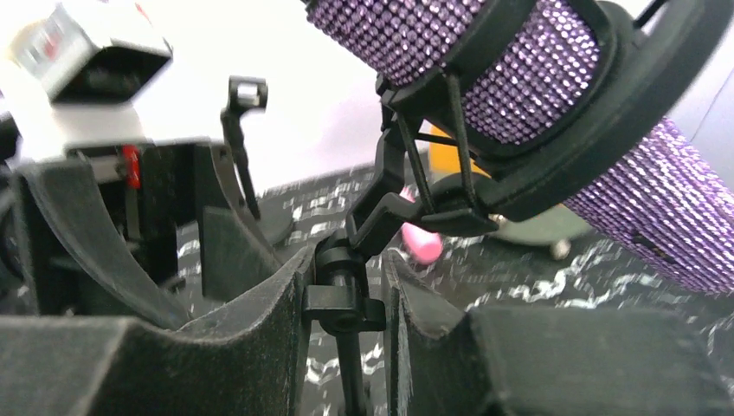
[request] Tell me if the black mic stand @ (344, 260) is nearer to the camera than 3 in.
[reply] no
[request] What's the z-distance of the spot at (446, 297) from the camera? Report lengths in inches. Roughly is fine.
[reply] 18 in
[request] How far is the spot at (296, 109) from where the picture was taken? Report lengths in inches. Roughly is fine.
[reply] 26 in
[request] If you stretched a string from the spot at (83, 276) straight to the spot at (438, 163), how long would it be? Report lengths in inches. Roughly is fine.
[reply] 17 in
